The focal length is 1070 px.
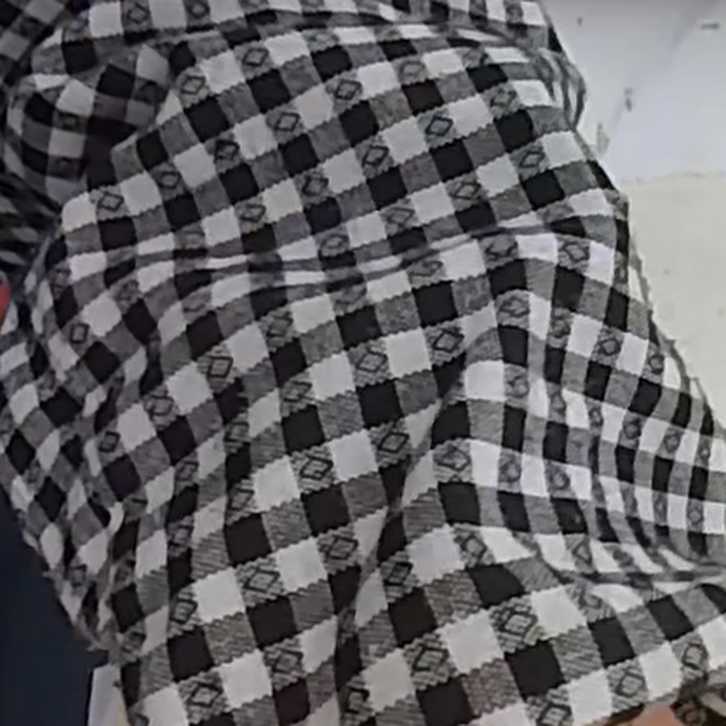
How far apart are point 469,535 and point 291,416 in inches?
1.09

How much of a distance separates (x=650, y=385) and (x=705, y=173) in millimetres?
111

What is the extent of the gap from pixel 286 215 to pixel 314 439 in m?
0.04

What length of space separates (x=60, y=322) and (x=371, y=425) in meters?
0.06

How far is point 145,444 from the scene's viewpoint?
144 mm

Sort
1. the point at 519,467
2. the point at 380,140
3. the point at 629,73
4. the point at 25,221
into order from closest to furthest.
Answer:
the point at 519,467 → the point at 380,140 → the point at 25,221 → the point at 629,73

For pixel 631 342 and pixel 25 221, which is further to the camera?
pixel 25 221

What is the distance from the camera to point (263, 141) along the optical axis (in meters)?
0.16

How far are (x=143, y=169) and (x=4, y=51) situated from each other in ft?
0.21

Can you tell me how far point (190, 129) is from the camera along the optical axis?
158 mm

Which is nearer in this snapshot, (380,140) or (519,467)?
(519,467)

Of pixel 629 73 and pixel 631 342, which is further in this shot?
pixel 629 73

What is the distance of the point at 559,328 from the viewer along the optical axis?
135 millimetres

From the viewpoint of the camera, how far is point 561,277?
0.14 metres

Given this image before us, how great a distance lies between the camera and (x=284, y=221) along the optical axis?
0.514ft

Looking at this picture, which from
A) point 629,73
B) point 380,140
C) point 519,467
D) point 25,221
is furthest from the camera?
point 629,73

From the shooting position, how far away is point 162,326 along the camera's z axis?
0.479 feet

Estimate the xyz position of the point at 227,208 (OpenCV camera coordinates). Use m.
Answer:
(-0.019, -0.022, 0.159)

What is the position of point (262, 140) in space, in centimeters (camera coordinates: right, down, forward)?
(-1.4, -3.2, 15.7)

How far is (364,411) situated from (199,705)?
3.8cm

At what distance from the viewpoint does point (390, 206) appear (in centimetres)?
15.1

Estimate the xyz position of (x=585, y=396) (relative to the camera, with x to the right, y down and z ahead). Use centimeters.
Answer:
(2.9, 0.4, 13.9)

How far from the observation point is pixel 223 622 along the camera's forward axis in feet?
0.41
